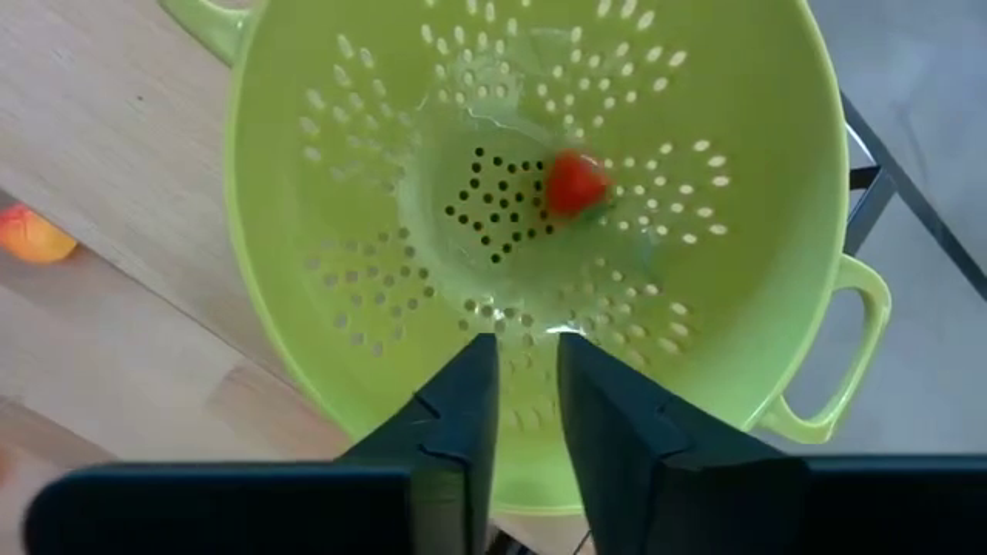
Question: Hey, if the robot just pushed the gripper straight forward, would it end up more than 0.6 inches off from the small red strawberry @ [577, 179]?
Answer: yes

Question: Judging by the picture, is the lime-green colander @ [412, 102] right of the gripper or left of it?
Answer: left

